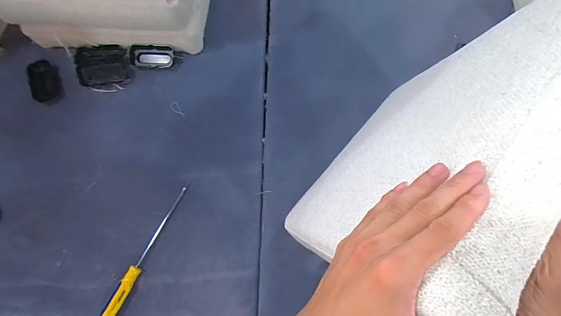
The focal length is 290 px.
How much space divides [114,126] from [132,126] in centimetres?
4.5

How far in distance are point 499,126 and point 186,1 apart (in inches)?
26.43

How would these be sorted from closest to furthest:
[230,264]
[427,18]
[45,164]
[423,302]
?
1. [423,302]
2. [230,264]
3. [45,164]
4. [427,18]

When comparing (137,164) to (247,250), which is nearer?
(247,250)

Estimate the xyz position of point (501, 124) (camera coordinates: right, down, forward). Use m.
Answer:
(0.175, -0.027, 0.230)

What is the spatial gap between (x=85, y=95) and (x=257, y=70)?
45.0cm

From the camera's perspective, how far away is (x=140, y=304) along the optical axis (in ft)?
2.00

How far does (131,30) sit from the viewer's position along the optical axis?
0.71 meters

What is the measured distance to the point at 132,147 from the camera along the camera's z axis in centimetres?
72.7

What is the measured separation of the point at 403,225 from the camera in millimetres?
205

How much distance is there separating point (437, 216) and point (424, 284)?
0.04 metres

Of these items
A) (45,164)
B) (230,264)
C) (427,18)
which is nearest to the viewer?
(230,264)

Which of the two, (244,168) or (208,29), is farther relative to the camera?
(208,29)

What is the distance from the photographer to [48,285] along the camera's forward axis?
24.91 inches

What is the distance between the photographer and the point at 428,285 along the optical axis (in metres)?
0.19

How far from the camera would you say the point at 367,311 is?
7.39 inches

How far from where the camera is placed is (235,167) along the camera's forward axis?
69.4 cm

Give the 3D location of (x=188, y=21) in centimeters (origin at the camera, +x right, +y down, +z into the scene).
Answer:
(-22.1, -32.5, 69.6)

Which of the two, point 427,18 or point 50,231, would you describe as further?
point 427,18

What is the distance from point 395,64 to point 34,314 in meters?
1.03

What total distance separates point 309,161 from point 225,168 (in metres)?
0.20

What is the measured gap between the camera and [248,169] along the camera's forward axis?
27.28 inches

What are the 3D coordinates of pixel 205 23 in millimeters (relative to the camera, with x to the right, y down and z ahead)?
(-204, -365, 795)
